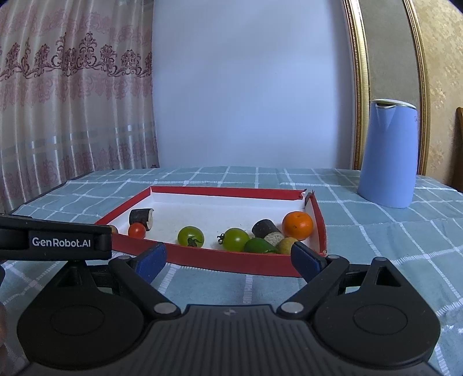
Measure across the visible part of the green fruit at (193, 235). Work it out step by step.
Actual size ≈ 3.3 cm
Edges: (177, 234), (204, 237)
Size in the image = √((204 − 177)² + (237 − 234)²) = 27 px
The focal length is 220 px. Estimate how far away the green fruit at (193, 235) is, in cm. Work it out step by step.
Distance = focal length × actual size / size in the image = 220 × 3.3 / 27 = 26.9 cm
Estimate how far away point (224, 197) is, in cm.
40.7
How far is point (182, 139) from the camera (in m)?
1.31
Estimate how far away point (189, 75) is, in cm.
115.3
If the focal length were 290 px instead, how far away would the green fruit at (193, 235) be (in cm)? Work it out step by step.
Distance = focal length × actual size / size in the image = 290 × 3.3 / 27 = 35.4 cm
